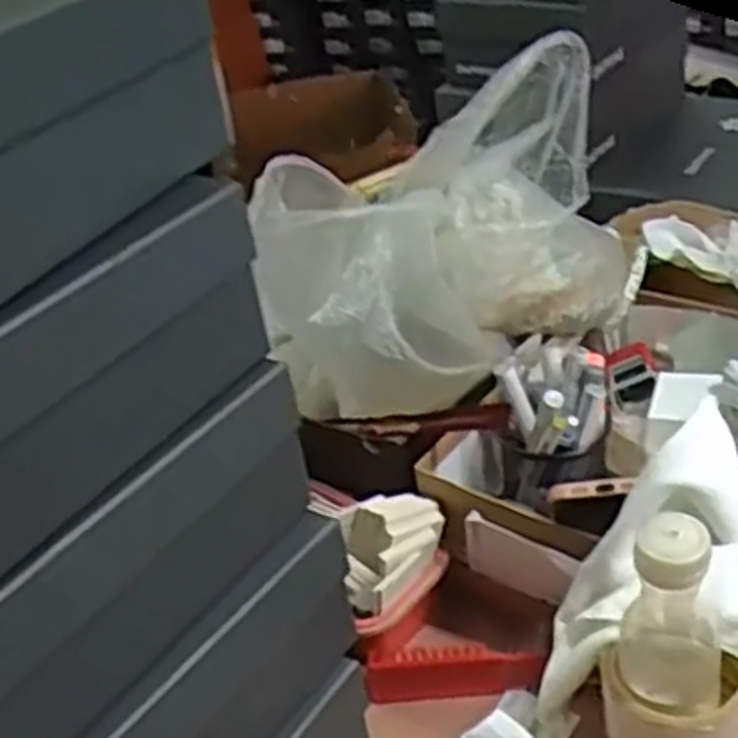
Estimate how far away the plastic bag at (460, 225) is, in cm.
82.9
